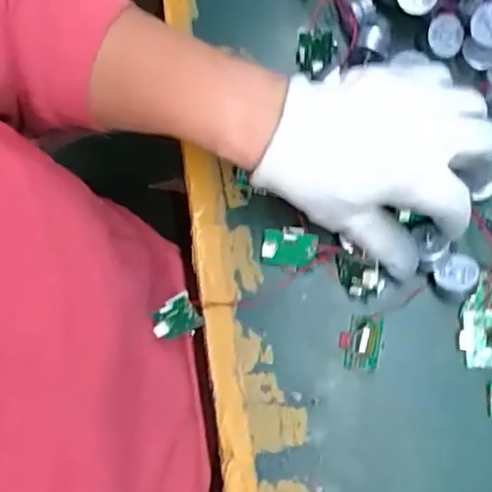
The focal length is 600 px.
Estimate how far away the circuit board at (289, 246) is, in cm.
33.3
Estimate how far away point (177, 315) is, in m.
0.343
